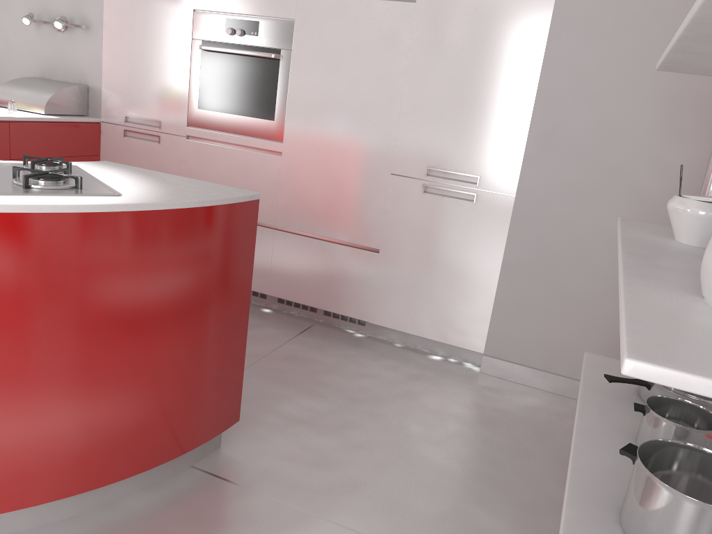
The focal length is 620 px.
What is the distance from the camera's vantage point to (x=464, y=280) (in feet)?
9.65

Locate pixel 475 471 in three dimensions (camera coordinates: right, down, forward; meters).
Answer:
(0.42, 0.72, 2.16)

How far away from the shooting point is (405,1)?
2.80m

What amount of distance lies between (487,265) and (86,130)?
7.73 feet

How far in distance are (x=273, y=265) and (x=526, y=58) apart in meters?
1.62

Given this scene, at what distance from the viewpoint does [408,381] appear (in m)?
2.78

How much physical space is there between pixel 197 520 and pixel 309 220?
5.75 feet

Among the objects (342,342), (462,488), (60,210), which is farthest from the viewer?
(342,342)

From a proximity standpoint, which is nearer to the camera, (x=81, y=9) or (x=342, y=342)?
(x=342, y=342)

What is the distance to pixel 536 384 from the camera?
9.48ft

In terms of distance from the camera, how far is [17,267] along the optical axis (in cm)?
139

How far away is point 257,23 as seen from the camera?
3.08 meters

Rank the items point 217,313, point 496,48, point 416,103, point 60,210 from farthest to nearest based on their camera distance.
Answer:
point 416,103 → point 496,48 → point 217,313 → point 60,210

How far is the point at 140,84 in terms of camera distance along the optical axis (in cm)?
342

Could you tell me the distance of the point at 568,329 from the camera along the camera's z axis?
2802 mm

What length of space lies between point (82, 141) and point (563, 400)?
2.90 meters

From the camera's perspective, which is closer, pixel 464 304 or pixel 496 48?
pixel 496 48

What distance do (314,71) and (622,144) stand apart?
4.78 ft

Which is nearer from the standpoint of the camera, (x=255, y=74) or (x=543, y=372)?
(x=543, y=372)

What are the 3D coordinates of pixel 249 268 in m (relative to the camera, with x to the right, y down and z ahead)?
(-0.33, 0.01, 1.93)

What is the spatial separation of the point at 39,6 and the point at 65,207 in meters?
2.83

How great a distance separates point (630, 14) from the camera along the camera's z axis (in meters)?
2.46

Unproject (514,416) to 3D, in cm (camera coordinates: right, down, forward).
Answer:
(67, 63, 259)
